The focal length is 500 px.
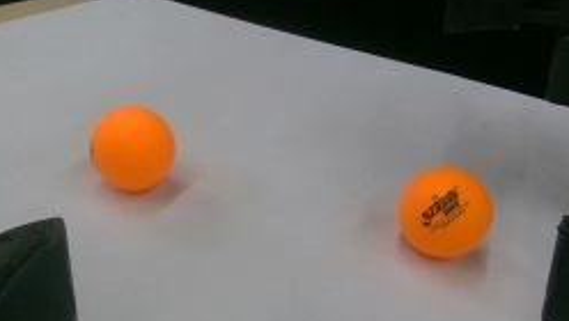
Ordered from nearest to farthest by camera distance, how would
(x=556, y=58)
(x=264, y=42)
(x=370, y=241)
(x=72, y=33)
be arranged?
(x=556, y=58)
(x=370, y=241)
(x=72, y=33)
(x=264, y=42)

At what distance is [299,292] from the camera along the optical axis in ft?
0.66

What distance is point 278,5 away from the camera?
958 millimetres

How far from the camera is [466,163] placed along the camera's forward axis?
318mm

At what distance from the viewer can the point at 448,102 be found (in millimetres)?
397

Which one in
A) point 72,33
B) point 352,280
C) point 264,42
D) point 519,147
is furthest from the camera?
point 264,42

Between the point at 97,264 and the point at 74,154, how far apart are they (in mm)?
88

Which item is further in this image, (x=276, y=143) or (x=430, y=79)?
(x=430, y=79)

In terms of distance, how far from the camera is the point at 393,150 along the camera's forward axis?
31.9 centimetres

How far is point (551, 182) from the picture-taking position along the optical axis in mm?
312

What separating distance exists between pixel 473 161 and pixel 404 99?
89 mm

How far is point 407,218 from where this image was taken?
218mm

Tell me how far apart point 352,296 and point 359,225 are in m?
0.05

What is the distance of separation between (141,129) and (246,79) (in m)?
0.17

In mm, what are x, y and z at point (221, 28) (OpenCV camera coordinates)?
(-60, -124, 480)

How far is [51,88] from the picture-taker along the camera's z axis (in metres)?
0.33

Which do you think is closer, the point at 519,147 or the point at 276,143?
the point at 276,143

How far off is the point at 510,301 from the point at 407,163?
11.0cm

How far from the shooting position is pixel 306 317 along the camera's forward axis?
19.1 centimetres

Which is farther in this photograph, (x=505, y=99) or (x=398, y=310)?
(x=505, y=99)

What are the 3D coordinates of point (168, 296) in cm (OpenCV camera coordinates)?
(-4.5, 5.3, 18.8)

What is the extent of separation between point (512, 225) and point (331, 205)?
3.82 inches

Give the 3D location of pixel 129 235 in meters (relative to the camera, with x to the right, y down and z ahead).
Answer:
(-0.069, 0.033, 0.215)
